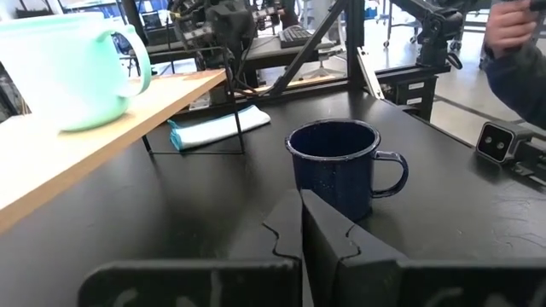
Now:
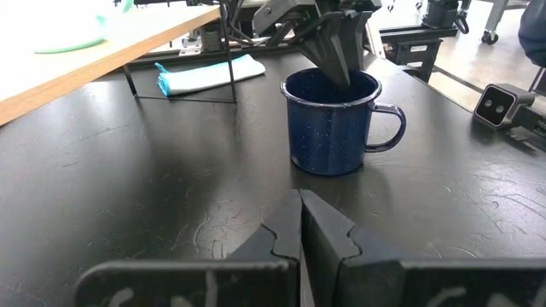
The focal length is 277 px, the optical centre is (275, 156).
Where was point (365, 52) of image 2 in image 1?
[365, 94]
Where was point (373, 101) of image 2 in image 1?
[374, 150]
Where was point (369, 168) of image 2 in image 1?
[378, 213]
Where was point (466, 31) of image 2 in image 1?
[459, 67]
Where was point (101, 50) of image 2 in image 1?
[123, 124]
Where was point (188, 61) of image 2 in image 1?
[197, 115]
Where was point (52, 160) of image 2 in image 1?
[73, 222]
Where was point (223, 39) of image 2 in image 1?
[229, 92]
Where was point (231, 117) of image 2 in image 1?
[241, 168]
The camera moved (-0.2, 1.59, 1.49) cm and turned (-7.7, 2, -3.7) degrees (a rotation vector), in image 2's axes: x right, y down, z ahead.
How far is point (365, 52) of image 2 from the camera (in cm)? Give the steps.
Same point in image 1: (365, 94)
Lens distortion: small
Without the rotation = (365, 94) rotated by (7.7, -2, 3.7) degrees = (363, 60)
Parallax in y = 60 - 52 = 8 px, too small to triangulate
Depth ~ 62.8 cm
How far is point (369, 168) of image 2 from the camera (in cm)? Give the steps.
Same point in image 1: (378, 213)
Lens distortion: small
Without the rotation = (378, 213) rotated by (7.7, -2, 3.7) degrees = (363, 181)
Parallax in y = 181 - 168 = 13 px
Pixels from centre = 181 - 156 = 25 px
Depth = (focal length * move down - pixels from centre * move ahead) / parallax = (277 * 1.59 - 25 * 1.49) / 13 = (440.43 - 37.25) / 13 = 403.18 / 13 = 31.0 cm
